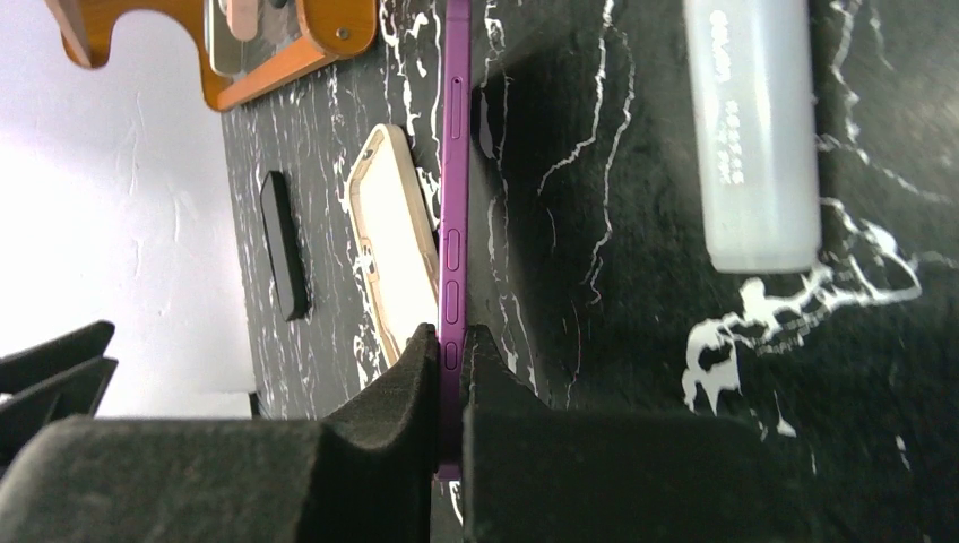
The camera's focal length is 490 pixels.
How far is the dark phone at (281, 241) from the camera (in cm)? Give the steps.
Physical size ≈ 15.1 cm
Edge pixels: (268, 172), (297, 318)
Apparent size = √((297 - 268)² + (318 - 172)²) = 149 px
Distance from the camera = focal length × physical size / apparent size = 490 × 15.1 / 149 = 49.7 cm
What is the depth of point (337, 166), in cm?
35.9
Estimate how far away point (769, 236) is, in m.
0.10
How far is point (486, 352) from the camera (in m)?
0.12
